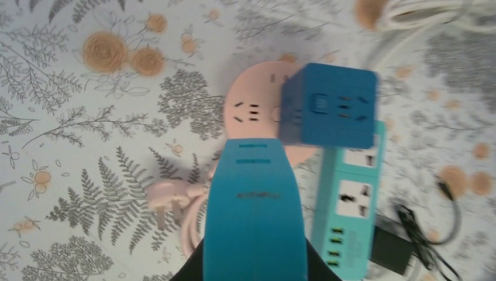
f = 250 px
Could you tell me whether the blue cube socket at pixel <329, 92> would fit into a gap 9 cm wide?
yes
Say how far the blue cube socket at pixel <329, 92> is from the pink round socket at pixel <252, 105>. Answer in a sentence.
Measured in 3D, the distance from the blue cube socket at pixel <329, 92> to the pink round socket at pixel <252, 105> is 7.8 cm.
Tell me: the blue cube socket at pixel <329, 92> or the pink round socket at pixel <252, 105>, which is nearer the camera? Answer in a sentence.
Depth-wise, of the blue cube socket at pixel <329, 92> and the pink round socket at pixel <252, 105>, the nearer is the blue cube socket.
